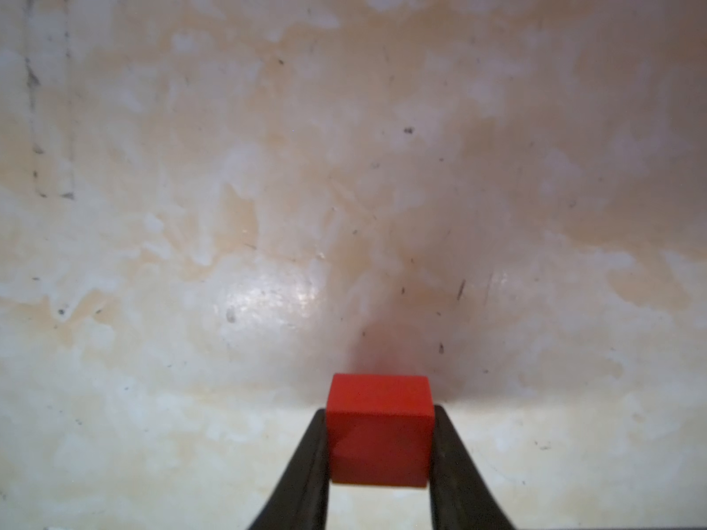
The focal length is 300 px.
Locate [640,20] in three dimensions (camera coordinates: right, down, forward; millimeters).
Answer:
(73, -58, 69)

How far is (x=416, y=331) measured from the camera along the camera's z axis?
103 mm

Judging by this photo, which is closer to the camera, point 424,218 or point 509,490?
point 424,218

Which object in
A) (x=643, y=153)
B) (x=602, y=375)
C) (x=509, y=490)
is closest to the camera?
(x=643, y=153)

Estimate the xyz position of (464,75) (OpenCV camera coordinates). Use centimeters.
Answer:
(3.0, -4.8, 7.8)

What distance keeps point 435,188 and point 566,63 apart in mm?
45

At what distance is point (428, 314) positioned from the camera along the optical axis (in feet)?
0.329

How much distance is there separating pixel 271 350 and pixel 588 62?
0.127 meters

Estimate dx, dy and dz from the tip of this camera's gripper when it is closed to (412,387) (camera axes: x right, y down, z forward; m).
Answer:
(0.012, -0.014, -0.006)

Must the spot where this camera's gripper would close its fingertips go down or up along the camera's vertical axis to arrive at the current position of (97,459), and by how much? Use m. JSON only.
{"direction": "down", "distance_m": 0.031}

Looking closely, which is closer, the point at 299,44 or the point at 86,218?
the point at 299,44

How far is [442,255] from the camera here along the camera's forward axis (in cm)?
9.4

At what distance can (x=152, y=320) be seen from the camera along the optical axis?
114 mm

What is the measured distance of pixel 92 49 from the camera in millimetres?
87

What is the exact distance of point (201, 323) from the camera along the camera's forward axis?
4.40 inches

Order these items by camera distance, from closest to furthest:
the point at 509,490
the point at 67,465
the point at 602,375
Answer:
the point at 602,375
the point at 509,490
the point at 67,465

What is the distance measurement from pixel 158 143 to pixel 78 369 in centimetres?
9.2

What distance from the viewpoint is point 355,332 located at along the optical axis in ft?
0.347

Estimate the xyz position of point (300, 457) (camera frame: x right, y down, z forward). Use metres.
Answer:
(-0.012, 0.043, 0.074)

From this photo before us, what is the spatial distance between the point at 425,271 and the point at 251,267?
2.28 inches

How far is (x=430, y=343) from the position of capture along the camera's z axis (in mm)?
104

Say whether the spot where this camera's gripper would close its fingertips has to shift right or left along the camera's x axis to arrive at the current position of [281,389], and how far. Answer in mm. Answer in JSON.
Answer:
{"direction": "left", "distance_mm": 33}

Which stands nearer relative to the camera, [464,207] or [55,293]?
[464,207]

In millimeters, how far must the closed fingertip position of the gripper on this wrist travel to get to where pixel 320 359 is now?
28

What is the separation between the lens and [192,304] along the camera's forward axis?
0.360 feet

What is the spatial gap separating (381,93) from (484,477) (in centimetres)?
13.9

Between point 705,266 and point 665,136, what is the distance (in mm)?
42
